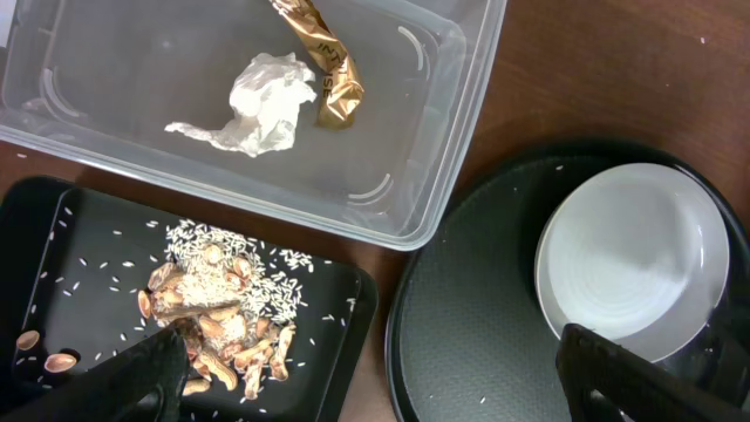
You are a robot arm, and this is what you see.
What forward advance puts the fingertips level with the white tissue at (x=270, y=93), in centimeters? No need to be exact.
20 cm.
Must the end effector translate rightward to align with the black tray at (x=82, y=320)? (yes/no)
No.
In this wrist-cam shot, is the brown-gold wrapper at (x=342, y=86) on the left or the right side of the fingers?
Left.
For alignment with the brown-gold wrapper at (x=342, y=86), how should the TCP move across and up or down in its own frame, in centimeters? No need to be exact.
2 cm left, 3 cm up.
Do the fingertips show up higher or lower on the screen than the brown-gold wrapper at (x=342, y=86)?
Lower.
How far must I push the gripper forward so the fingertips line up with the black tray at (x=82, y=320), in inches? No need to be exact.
7 in.
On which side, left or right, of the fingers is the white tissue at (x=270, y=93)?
Left.
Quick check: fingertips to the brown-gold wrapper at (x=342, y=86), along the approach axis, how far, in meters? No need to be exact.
0.23 m.
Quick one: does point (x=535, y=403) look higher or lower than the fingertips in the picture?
Lower.
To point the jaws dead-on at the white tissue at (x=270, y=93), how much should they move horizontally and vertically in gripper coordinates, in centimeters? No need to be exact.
7 cm left, 3 cm up.
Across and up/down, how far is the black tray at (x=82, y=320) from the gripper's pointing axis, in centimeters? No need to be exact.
24 cm left, 14 cm down.
